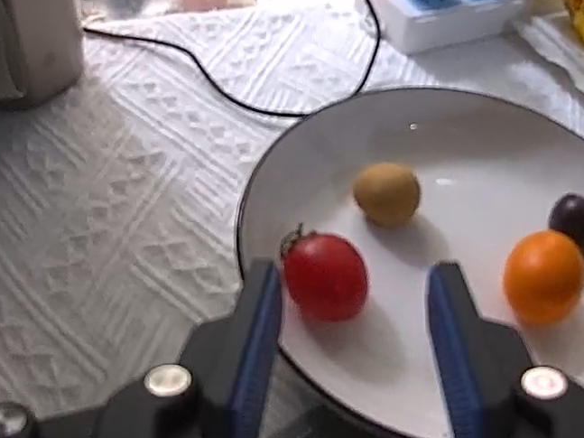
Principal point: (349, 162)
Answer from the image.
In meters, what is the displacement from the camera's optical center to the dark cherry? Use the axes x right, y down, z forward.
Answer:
(0.097, 0.035, 0.216)
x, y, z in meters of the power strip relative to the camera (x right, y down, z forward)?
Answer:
(0.053, -0.088, 0.338)
